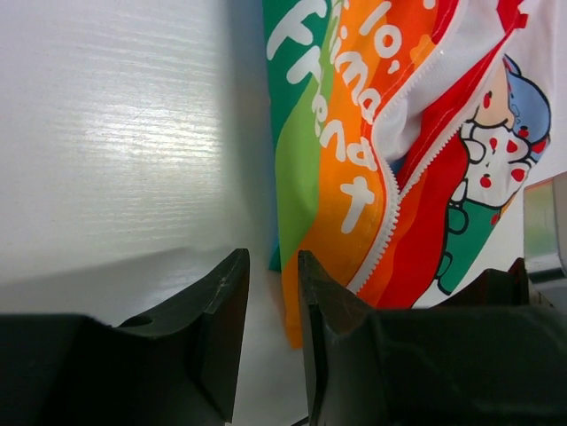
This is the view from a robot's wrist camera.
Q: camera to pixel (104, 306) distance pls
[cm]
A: That's 14.4 cm.
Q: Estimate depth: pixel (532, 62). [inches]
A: 12.0 in from the camera.
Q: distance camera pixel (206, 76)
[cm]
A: That's 16.0 cm.
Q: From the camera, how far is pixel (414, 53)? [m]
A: 0.217 m.
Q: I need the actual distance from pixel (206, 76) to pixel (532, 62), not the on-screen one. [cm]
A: 30.4 cm
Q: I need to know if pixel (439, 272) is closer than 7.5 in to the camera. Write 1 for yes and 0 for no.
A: 0
